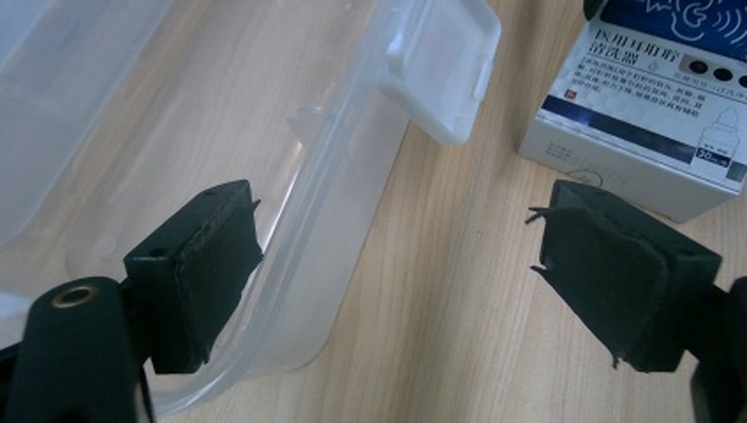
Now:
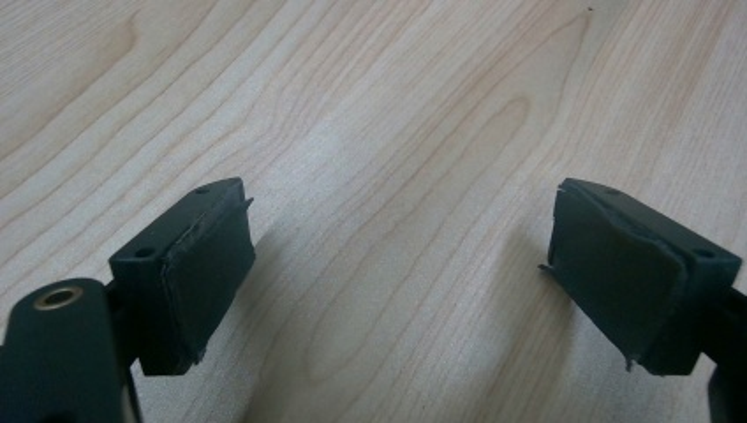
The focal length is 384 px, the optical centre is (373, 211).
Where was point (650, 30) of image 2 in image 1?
out of view
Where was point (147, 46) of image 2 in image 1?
out of view
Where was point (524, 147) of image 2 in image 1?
out of view
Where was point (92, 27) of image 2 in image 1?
out of view
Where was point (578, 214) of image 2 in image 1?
on the gripper
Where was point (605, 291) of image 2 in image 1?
on the gripper
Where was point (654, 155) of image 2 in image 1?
out of view
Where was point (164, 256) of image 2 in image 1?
on the gripper
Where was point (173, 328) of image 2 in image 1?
on the gripper
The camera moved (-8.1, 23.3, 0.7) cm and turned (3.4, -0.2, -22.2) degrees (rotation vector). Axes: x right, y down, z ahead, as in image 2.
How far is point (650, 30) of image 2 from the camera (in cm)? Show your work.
In image 1: out of view, so can't triangulate
Depth by eye ~ 13.6 cm
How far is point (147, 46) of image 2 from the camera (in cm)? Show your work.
In image 1: out of view, so can't triangulate
Depth by eye ~ 13.2 cm
